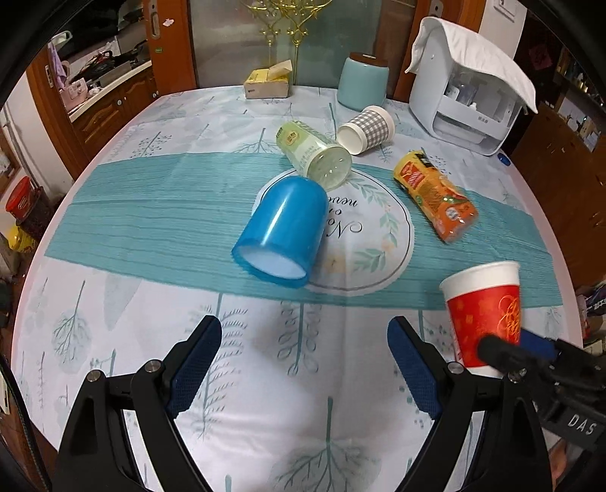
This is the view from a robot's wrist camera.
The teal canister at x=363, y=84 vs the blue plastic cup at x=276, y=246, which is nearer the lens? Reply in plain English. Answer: Out of the teal canister at x=363, y=84 and the blue plastic cup at x=276, y=246, closest to the camera is the blue plastic cup.
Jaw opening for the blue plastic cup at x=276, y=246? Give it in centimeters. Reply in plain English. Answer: The blue plastic cup at x=276, y=246 is approximately 7 cm in width.
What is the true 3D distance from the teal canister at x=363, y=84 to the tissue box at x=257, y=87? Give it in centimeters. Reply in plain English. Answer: The distance separating the teal canister at x=363, y=84 and the tissue box at x=257, y=87 is roughly 24 cm.
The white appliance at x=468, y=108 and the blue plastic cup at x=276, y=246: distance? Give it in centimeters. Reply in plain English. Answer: The estimated distance from the blue plastic cup at x=276, y=246 to the white appliance at x=468, y=108 is 50 cm.
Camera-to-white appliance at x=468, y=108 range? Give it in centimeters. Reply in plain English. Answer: The white appliance at x=468, y=108 appears at a camera distance of 32 cm.
